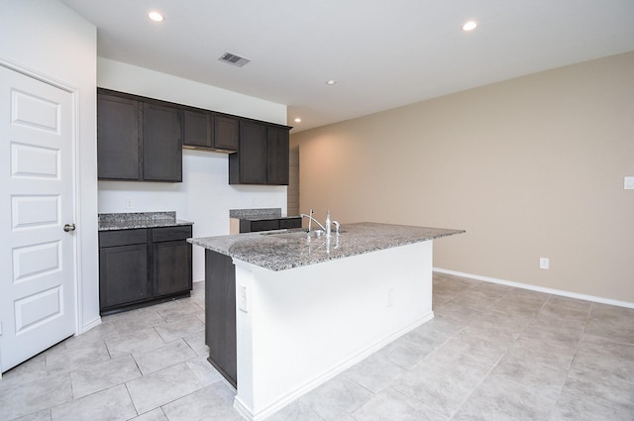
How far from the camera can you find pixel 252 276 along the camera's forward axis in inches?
62.6

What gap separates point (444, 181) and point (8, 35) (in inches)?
190

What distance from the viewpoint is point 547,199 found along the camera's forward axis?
3.71 m

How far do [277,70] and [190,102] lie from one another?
1280 millimetres

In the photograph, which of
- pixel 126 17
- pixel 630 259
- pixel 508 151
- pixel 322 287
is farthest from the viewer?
pixel 508 151

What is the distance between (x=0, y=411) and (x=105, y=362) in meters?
0.55

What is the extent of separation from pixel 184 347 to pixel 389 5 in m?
3.13

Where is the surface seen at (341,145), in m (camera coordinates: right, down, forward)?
(0.49, -1.32, 6.21)

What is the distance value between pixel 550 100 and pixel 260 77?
352 centimetres

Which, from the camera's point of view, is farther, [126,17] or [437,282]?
[437,282]

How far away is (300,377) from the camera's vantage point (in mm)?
1861

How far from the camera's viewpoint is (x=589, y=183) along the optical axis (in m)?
3.43

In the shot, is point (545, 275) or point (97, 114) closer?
point (97, 114)

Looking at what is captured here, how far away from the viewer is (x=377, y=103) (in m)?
4.97

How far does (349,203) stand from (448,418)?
4.65 meters

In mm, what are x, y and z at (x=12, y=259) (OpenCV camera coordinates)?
(-2072, 330, 2090)

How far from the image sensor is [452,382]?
1956 mm

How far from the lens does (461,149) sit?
14.6 ft

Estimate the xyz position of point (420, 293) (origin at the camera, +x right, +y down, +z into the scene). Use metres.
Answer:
(0.97, 0.78, 2.88)

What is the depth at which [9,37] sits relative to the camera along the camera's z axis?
6.66 ft

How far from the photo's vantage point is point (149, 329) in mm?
2713

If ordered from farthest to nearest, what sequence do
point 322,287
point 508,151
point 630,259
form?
point 508,151 → point 630,259 → point 322,287

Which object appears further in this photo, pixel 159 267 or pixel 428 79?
pixel 428 79
